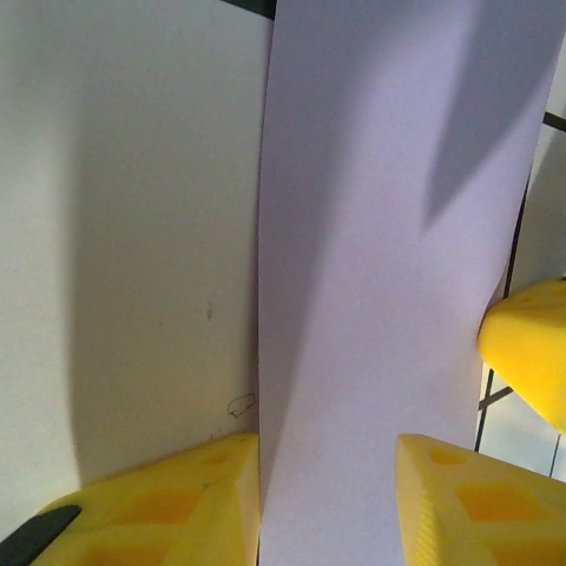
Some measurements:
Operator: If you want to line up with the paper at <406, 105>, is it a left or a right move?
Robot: My answer: right.
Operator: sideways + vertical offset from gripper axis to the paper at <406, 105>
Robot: It's 1.7 cm to the right and 6.2 cm up in the gripper's frame.
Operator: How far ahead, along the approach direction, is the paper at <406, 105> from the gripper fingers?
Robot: 4.1 cm along the approach axis.
